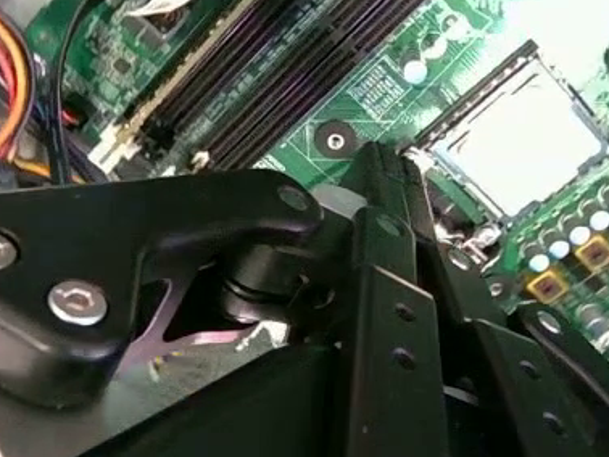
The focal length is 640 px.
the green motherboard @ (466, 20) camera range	0.168 m.
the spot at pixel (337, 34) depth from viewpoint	0.166 m.
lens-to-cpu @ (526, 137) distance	0.178 m.
